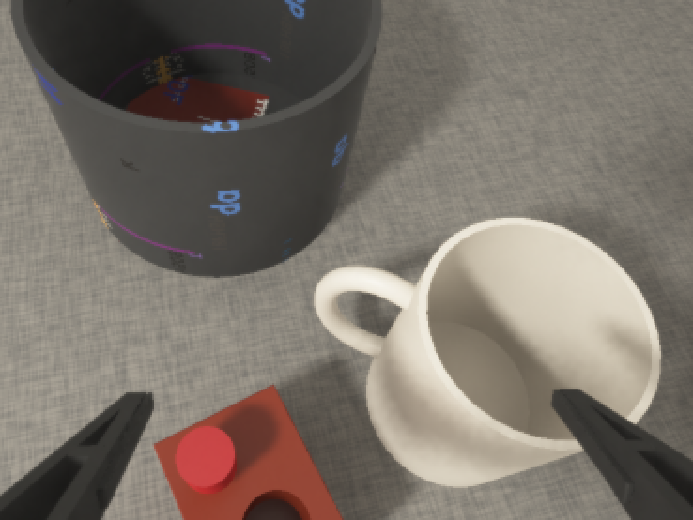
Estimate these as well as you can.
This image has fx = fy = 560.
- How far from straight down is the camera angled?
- 29 degrees
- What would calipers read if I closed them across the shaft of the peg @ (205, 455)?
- 1.9 centimeters
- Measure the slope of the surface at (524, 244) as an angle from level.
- 90 degrees
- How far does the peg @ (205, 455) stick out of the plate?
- 2.3 centimeters
